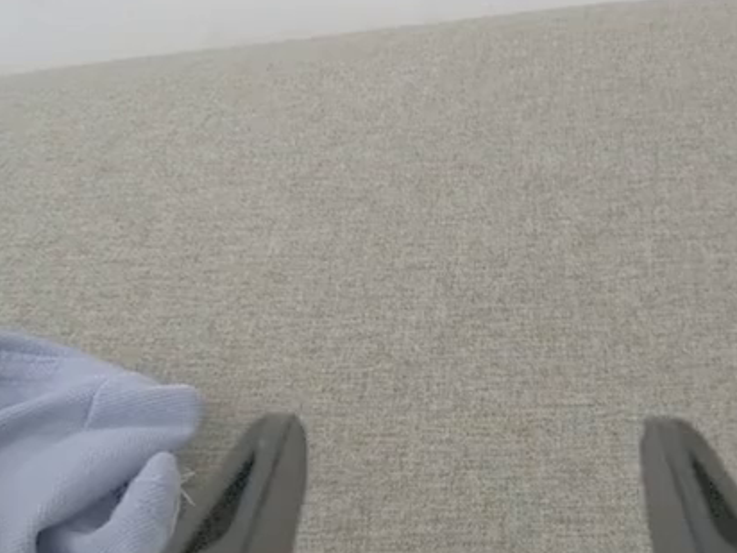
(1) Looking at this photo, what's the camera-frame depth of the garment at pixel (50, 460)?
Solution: 215 mm.
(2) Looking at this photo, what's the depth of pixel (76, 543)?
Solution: 200 mm.
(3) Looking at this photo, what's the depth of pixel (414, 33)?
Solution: 441 mm.
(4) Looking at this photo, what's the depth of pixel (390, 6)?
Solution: 584 mm.
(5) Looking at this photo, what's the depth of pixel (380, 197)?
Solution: 318 mm.
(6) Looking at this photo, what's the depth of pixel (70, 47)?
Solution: 655 mm.
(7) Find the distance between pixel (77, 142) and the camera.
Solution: 404 mm.
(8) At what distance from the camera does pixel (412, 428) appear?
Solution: 236 mm.
